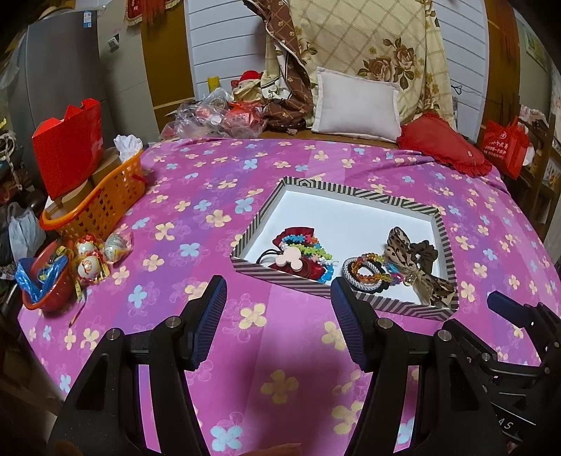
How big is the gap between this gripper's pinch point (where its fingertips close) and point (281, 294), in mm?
161

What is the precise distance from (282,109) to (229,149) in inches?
13.47

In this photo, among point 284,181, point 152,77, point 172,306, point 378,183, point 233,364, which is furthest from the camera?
point 152,77

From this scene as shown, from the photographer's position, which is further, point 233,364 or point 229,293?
point 229,293

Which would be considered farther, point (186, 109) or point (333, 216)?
point (186, 109)

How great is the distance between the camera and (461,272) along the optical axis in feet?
0.893

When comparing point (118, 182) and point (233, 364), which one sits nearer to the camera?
point (233, 364)

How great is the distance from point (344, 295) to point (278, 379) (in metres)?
0.171

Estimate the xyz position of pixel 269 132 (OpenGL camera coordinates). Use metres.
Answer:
(-0.034, 0.422, -0.874)

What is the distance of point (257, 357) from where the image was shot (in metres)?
0.220

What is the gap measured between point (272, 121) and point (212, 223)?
0.649 metres

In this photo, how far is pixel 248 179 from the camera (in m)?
0.509

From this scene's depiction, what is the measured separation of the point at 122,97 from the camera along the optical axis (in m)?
1.030

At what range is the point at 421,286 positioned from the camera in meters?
0.249

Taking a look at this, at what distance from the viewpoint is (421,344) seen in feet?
0.205

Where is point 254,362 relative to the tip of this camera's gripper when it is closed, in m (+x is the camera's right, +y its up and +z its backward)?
(-0.026, -0.119, -0.085)

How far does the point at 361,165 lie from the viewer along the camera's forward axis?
50.3 cm

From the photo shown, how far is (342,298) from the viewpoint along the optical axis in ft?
0.323

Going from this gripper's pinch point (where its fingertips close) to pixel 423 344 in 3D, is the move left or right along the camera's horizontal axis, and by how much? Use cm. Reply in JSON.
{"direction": "right", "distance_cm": 5.8}

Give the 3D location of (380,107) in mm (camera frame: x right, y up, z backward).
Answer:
(456, 541, -772)

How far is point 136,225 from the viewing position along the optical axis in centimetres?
40.5

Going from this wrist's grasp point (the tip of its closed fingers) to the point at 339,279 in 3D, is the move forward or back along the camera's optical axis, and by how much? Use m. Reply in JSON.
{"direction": "back", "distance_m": 0.020}

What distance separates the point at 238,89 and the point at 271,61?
0.704ft

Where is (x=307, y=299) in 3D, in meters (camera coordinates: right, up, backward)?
(0.040, -0.092, -0.275)

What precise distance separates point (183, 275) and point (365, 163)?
0.523m

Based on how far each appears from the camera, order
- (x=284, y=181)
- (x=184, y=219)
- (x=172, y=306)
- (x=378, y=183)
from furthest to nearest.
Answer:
(x=378, y=183) > (x=284, y=181) > (x=184, y=219) > (x=172, y=306)

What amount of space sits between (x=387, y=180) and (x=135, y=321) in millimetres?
605
